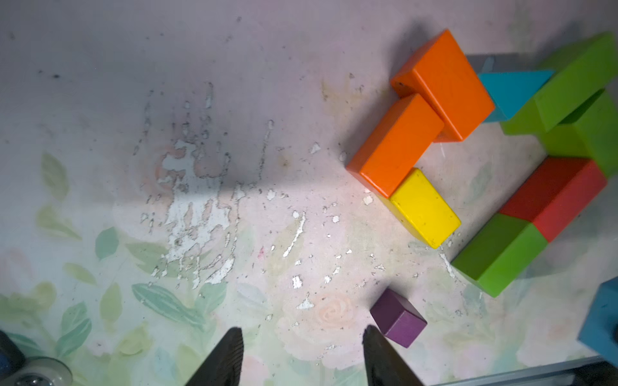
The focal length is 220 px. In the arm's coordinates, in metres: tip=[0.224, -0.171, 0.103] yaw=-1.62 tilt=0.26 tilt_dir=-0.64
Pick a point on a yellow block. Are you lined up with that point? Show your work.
Yellow block: at (417, 205)
Where the gripper would land: (289, 238)
Gap right in the image ≈ 0.091 m
Gap up in the image ≈ 0.029 m
Image right, in the arm's axes = (cos(yaw), sin(yaw)) = (cos(-1.62), sin(-1.62)) = (-0.049, -0.999)
Image up, in the arm's axes = (-sin(yaw), cos(yaw)) = (0.999, -0.049)
Move = gap right × image right + gap up × image up = 0.091 × (-0.049, -0.999) + 0.029 × (0.999, -0.049) = (0.025, -0.092) m
New position = tip + move = (0.224, -0.171) + (0.025, -0.092) = (0.249, -0.263) m
Length of the move = √(0.025² + (-0.092)²) = 0.095 m
Lined up (within 0.02 m)? 0.095 ≥ 0.02, so no
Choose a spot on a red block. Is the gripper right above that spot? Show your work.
Red block: at (552, 208)
Where the gripper would land: (289, 238)
Gap right in the image ≈ 0.204 m
Gap up in the image ≈ 0.024 m
Image right, in the arm's axes = (cos(yaw), sin(yaw)) = (cos(-1.62), sin(-1.62)) = (-0.049, -0.999)
Image up, in the arm's axes = (-sin(yaw), cos(yaw)) = (0.999, -0.049)
Move = gap right × image right + gap up × image up = 0.204 × (-0.049, -0.999) + 0.024 × (0.999, -0.049) = (0.014, -0.205) m
New position = tip + move = (0.224, -0.171) + (0.014, -0.205) = (0.238, -0.376) m
Length of the move = √(0.014² + (-0.205)²) = 0.205 m
Lined up (within 0.02 m)? 0.205 ≥ 0.02, so no
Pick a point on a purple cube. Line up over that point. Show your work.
Purple cube: at (400, 322)
Where the gripper would land: (289, 238)
Gap right in the image ≈ 0.087 m
Gap up in the image ≈ -0.063 m
Image right, in the arm's axes = (cos(yaw), sin(yaw)) = (cos(-1.62), sin(-1.62)) = (-0.049, -0.999)
Image up, in the arm's axes = (-sin(yaw), cos(yaw)) = (0.999, -0.049)
Move = gap right × image right + gap up × image up = 0.087 × (-0.049, -0.999) + (-0.063) × (0.999, -0.049) = (-0.067, -0.084) m
New position = tip + move = (0.224, -0.171) + (-0.067, -0.084) = (0.157, -0.255) m
Length of the move = √((-0.067)² + (-0.084)²) = 0.107 m
Lined up to begin with (within 0.02 m)? 0.107 ≥ 0.02, so no
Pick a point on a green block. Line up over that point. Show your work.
Green block: at (509, 242)
Where the gripper would land: (289, 238)
Gap right in the image ≈ 0.178 m
Gap up in the image ≈ -0.003 m
Image right, in the arm's axes = (cos(yaw), sin(yaw)) = (cos(-1.62), sin(-1.62)) = (-0.049, -0.999)
Image up, in the arm's axes = (-sin(yaw), cos(yaw)) = (0.999, -0.049)
Move = gap right × image right + gap up × image up = 0.178 × (-0.049, -0.999) + (-0.003) × (0.999, -0.049) = (-0.012, -0.178) m
New position = tip + move = (0.224, -0.171) + (-0.012, -0.178) = (0.212, -0.349) m
Length of the move = √((-0.012)² + (-0.178)²) = 0.178 m
Lined up to begin with (within 0.02 m)? 0.178 ≥ 0.02, so no
